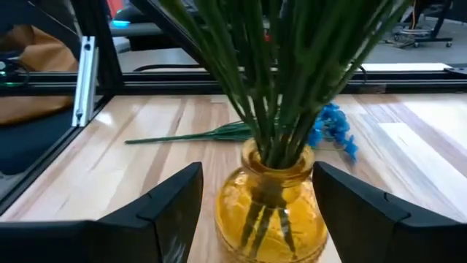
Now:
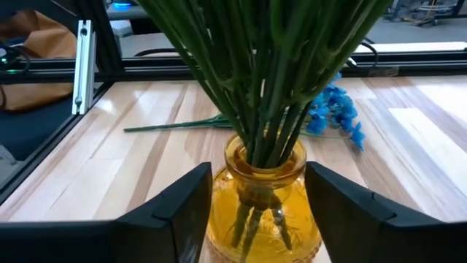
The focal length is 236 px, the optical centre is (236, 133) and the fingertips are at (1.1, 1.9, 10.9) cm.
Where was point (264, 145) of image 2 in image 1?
[278, 148]
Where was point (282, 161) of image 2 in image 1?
[292, 162]
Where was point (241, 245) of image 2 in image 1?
[249, 242]
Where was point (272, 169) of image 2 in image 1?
[284, 170]
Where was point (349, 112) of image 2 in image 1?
[341, 125]
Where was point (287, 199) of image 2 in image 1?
[297, 198]
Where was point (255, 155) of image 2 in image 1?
[270, 156]
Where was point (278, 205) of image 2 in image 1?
[288, 204]
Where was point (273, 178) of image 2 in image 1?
[285, 178]
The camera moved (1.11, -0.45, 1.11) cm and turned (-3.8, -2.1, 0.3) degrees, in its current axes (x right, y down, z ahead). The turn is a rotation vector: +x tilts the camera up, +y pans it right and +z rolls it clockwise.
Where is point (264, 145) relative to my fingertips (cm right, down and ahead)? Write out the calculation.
In image 1: (278, 148)
Lens distortion: small
With the camera's turn undone = (278, 148) rotated by (3.8, 2.1, -0.3) degrees = (287, 132)
Parallax in x = 287 - 264 = 23 px
Pixels from centre = 287 - 236 = 51 px
Depth = (focal length × move right - pixels from centre × move ahead) / parallax = (236 × 1.11 - 51 × 1.11) / 23 = (261.96 - 56.61) / 23 = 205.35 / 23 = 8.9 cm
Right of the camera = (x - centre x) × depth / focal length = (264 - 236) × 8.9 / 236 = 1.1 cm
Down from the camera = (y - centre y) × depth / focal length = (145 - 133) × 8.9 / 236 = 0.5 cm
Offset = (right, down, depth) - fingertips = (1.1, 0.5, 8.9) - (1.1, 1.9, 10.9) = (0.0, -1.4, -2.0) cm
If I closed now, would that point be between the fingertips? no
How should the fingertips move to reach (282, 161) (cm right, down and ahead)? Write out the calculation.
In image 1: (292, 162)
Lens distortion: small
With the camera's turn undone = (292, 162) rotated by (3.8, 2.1, -0.3) degrees = (301, 146)
Parallax in x = 301 - 282 = 19 px
Pixels from centre = 301 - 236 = 65 px
Depth = (focal length × move right - pixels from centre × move ahead) / parallax = (236 × 1.11 - 65 × 1.11) / 19 = (261.96 - 72.15) / 19 = 189.81 / 19 = 10.0 cm
Right of the camera = (x - centre x) × depth / focal length = (282 - 236) × 10.0 / 236 = 1.9 cm
Down from the camera = (y - centre y) × depth / focal length = (161 - 133) × 10.0 / 236 = 1.2 cm
Offset = (right, down, depth) - fingertips = (1.9, 1.2, 10.0) - (1.1, 1.9, 10.9) = (0.8, -0.7, -0.9) cm
If I closed now, would that point be between the fingertips? yes
